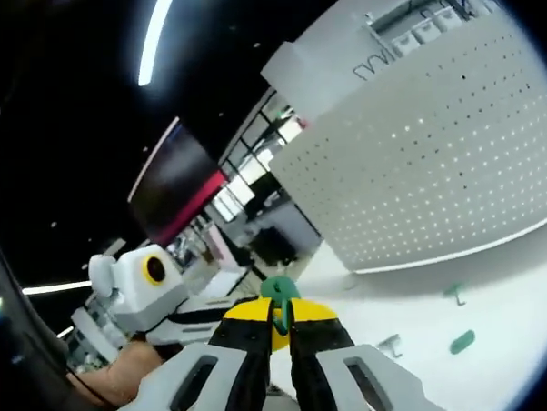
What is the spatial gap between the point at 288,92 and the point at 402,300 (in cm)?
300.1

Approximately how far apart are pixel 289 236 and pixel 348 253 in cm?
237.6

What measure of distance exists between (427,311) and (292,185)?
0.387 metres

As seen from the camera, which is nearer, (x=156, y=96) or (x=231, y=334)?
(x=231, y=334)

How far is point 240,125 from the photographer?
4.212 m

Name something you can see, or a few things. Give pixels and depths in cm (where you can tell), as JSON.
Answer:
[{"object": "green hook", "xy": [279, 298], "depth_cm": 11.3}, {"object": "plate", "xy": [432, 148], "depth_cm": 20.3}, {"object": "counter", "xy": [495, 294]}]

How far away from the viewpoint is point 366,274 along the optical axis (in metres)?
0.435

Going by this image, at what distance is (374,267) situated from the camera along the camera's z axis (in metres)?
0.415

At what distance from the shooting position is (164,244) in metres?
0.845

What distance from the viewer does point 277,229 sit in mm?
2842

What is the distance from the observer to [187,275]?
13.424 ft

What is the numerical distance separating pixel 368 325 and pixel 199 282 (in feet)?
14.830

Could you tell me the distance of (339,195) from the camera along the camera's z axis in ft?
1.196

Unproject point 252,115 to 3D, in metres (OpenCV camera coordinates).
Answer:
(-0.489, -2.002, 3.970)

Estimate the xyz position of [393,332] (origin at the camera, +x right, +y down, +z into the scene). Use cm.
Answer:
(21.6, 23.0, 24.2)

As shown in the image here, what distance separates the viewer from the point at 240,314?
0.266 feet

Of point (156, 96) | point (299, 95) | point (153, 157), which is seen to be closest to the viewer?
point (153, 157)

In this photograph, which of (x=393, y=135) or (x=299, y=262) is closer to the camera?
(x=393, y=135)
